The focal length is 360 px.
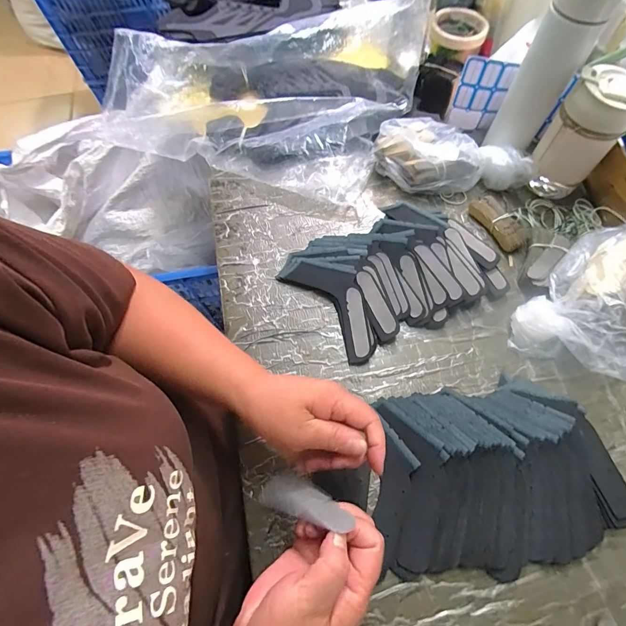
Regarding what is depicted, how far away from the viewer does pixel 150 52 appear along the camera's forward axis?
547mm

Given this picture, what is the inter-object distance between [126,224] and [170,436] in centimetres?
61.1

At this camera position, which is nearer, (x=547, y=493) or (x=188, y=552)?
(x=188, y=552)

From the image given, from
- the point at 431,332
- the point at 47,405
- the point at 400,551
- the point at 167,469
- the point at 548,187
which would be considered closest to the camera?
the point at 47,405

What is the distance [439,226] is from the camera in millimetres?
458

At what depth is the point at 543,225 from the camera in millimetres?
479

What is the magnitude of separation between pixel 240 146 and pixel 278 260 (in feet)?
0.62

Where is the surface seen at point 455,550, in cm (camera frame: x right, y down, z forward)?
(13.1, 21.6, 32.5)

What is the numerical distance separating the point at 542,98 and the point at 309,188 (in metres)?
0.33

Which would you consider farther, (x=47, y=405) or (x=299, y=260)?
(x=299, y=260)

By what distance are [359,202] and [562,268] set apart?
0.909 feet

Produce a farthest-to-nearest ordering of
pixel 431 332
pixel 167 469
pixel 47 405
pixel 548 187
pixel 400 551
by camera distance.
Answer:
pixel 548 187, pixel 431 332, pixel 400 551, pixel 167 469, pixel 47 405

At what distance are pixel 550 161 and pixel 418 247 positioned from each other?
21.8 centimetres

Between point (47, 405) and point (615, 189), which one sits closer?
point (47, 405)

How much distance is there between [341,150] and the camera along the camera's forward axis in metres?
0.49

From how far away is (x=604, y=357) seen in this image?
371 mm

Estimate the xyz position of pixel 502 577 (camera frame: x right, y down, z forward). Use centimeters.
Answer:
(17.4, 24.1, 32.3)

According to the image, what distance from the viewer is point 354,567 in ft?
0.82

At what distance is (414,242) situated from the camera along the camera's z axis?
1.489 feet

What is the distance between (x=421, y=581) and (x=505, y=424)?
16.7 centimetres

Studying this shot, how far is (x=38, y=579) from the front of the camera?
7.65 inches

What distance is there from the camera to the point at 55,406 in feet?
0.71

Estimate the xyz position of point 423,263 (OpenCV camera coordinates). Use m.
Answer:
(0.143, -0.065, 0.447)
